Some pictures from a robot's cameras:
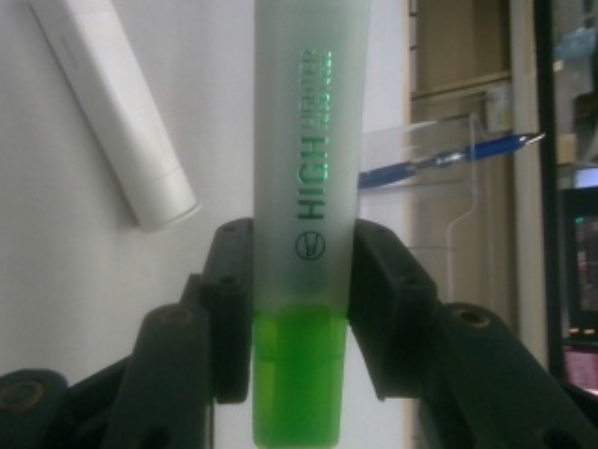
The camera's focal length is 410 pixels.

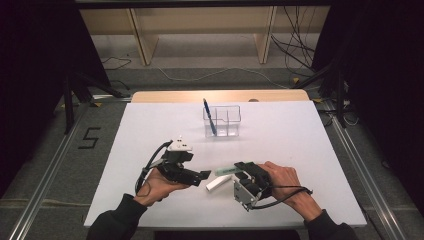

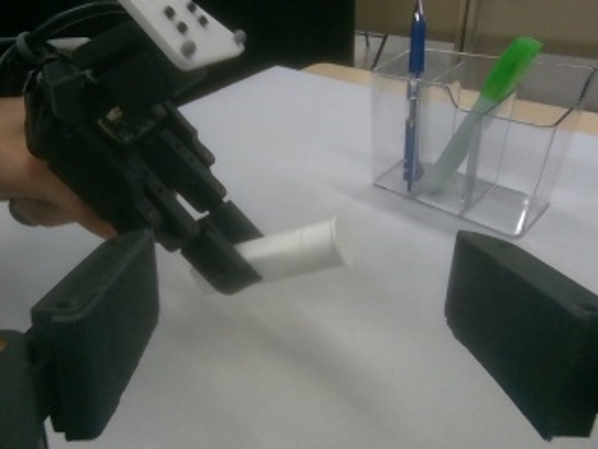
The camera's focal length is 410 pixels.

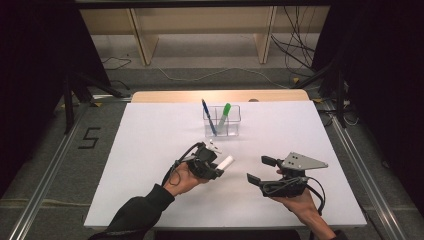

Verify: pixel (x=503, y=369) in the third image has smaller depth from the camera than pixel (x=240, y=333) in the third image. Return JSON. {"result": true}
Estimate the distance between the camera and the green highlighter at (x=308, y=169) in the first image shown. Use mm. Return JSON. {"result_mm": 76}
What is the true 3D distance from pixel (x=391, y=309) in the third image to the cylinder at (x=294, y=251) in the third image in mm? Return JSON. {"result_mm": 89}
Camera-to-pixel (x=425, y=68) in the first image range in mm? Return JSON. {"result_mm": 1750}
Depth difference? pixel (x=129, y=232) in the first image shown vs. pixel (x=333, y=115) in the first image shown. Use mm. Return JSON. {"result_mm": 86}
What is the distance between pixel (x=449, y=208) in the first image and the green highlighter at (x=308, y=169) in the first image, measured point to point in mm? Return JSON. {"result_mm": 206}
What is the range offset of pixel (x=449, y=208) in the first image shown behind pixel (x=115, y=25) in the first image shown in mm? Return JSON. {"result_mm": 125}
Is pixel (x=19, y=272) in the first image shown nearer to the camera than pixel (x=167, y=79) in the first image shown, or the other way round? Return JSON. {"result": "pixel (x=19, y=272) in the first image shown"}
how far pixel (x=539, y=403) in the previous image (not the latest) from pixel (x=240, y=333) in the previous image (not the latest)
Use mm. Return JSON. {"result_mm": 198}
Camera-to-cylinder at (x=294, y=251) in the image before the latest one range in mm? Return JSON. {"result_mm": 206}
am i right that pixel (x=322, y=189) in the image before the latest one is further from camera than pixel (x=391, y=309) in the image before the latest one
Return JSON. {"result": true}
